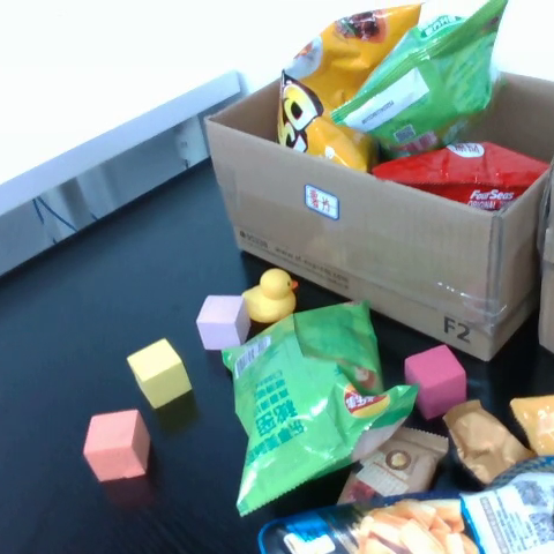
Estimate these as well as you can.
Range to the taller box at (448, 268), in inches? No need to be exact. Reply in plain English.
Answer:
The estimated depth of the taller box at (448, 268) from the camera is 21 inches.
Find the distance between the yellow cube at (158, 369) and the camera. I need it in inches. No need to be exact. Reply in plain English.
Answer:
Along the camera's viewing axis, the yellow cube at (158, 369) is 23 inches out.
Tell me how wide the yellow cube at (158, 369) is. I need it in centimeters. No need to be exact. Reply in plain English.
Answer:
The width across the yellow cube at (158, 369) works out to 4 centimeters.
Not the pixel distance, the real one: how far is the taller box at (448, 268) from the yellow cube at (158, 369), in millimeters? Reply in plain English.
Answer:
The real-world distance between the taller box at (448, 268) and the yellow cube at (158, 369) is approximately 250 millimeters.
